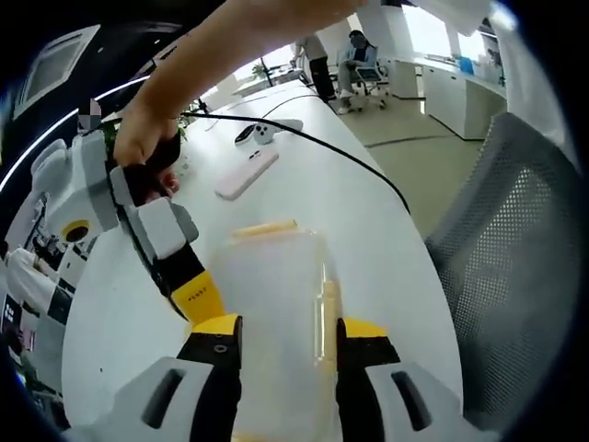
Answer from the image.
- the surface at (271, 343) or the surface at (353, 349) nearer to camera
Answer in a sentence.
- The nearer one is the surface at (353, 349).
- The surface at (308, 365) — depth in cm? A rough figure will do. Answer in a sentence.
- That's 15 centimeters.
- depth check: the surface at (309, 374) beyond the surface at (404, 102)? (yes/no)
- no
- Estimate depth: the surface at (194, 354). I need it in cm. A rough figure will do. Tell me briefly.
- 6 centimeters, roughly.
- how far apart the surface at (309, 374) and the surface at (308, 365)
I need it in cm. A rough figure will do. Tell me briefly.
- 1 centimeter or so.
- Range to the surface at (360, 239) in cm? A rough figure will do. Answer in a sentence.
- Its depth is about 22 centimeters.
